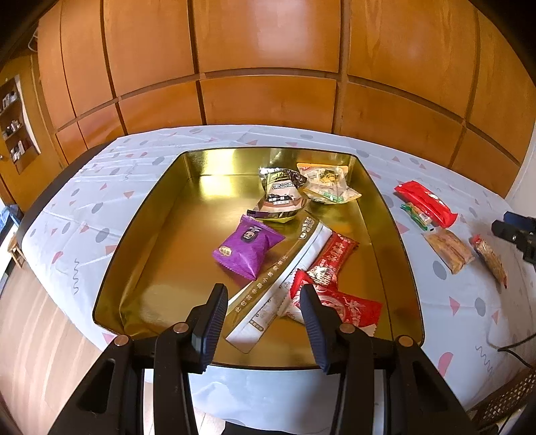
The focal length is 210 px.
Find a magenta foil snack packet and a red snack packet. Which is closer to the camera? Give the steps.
Magenta foil snack packet: at (243, 251), depth: about 19.4 cm
Red snack packet: at (414, 192), depth: about 27.0 cm
Comparison: 19.4 < 27.0
Answer: magenta foil snack packet
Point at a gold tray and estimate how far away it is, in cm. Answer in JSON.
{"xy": [162, 271], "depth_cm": 21.4}
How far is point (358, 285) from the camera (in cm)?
19.9
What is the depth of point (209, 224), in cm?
26.2
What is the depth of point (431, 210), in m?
0.242
